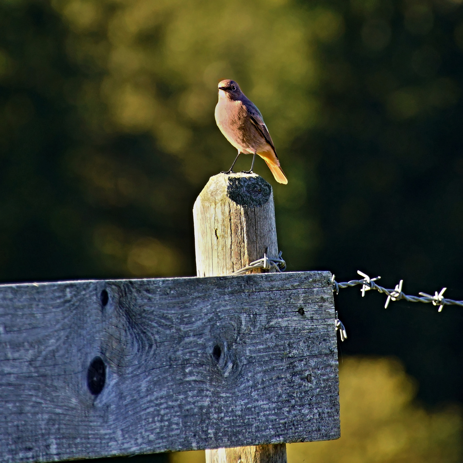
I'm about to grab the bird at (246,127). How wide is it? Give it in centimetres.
About 4.5 centimetres, judging by the image.
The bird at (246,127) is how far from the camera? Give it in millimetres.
Around 1001 millimetres.
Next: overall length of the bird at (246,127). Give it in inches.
Looks like 5.1 inches.
